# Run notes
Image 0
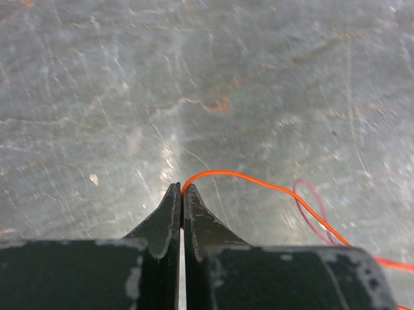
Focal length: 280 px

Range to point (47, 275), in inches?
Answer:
1.2 in
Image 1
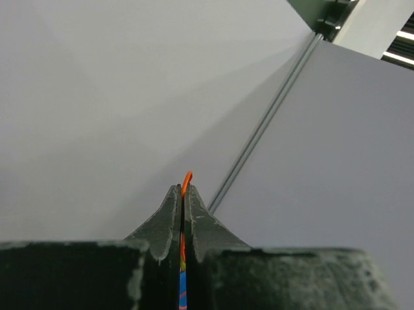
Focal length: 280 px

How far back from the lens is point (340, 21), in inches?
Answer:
50.9 in
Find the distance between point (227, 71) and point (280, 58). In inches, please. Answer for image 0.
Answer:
1.7 in
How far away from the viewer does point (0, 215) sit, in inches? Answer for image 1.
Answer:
21.5 in
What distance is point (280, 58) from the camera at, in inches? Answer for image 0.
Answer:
9.0 in
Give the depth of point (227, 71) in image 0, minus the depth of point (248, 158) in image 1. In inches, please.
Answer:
-33.5 in
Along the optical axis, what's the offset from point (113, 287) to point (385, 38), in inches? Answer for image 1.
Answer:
67.9 in
